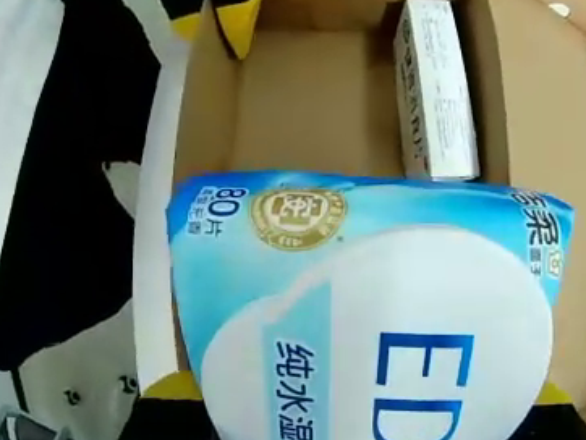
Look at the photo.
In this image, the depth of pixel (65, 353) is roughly 1.044 m.
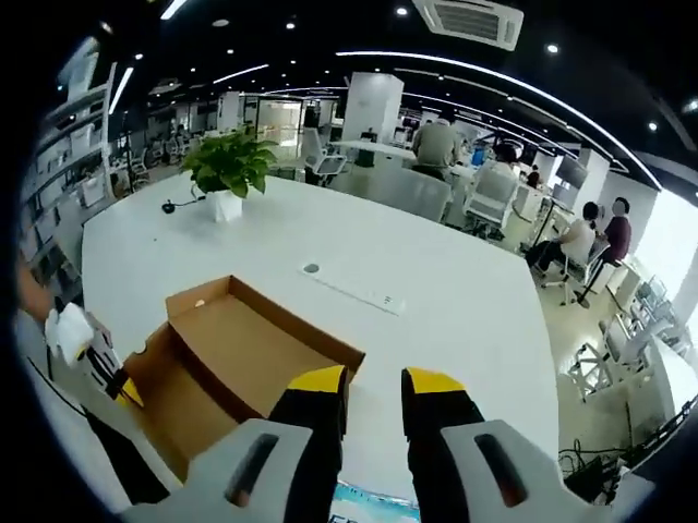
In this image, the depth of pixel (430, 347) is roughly 0.448 m.
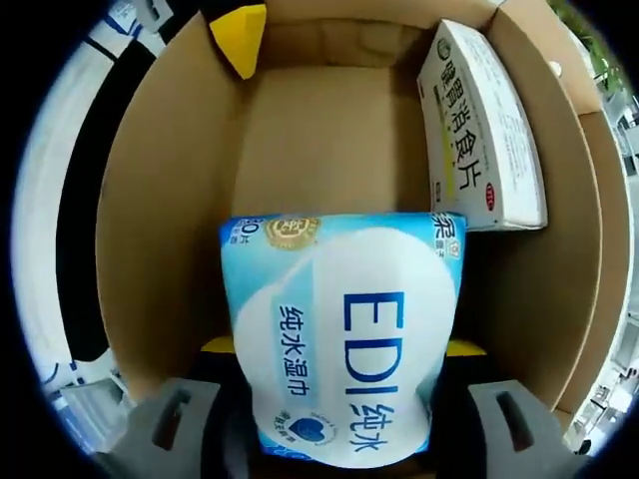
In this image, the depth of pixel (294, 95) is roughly 0.116 m.
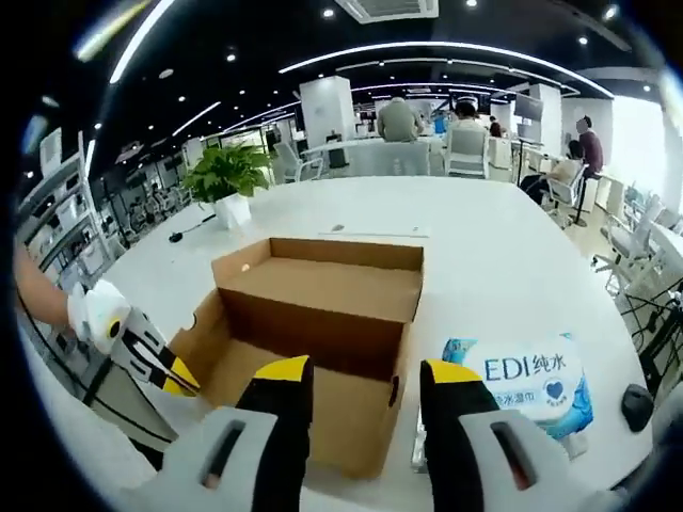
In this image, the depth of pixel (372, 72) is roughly 4.231 m.
